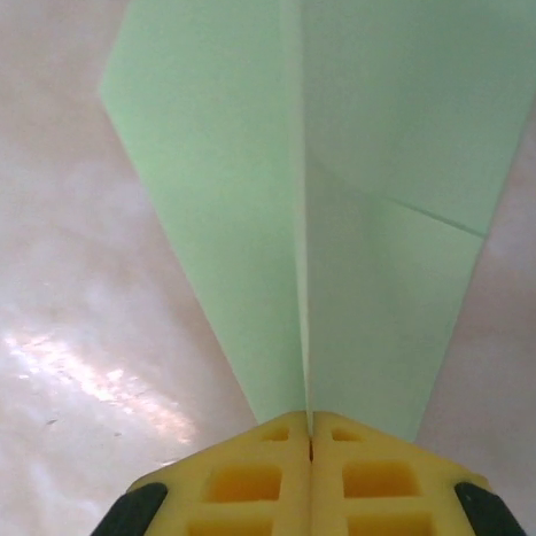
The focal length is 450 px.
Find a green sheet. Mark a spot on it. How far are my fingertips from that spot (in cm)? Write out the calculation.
Where the fingertips would meet: pixel (308, 436), depth ≈ 9.3 cm
Green sheet: pixel (319, 134), depth ≈ 10.6 cm
Ahead = object depth - fingertip depth = 10.6 - 9.3 = 1.3 cm
Right of the fingertips ≈ 0.3 cm
Down from the fingertips ≈ -6.6 cm
Distance = sqrt(ahead^2 + right^2 + down^2) = sqrt(1.3^2 + 0.3^2 + (-6.6)^2) = 6.7 cm
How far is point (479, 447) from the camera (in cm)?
10.9
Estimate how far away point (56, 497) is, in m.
0.110
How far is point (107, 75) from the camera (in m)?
0.107
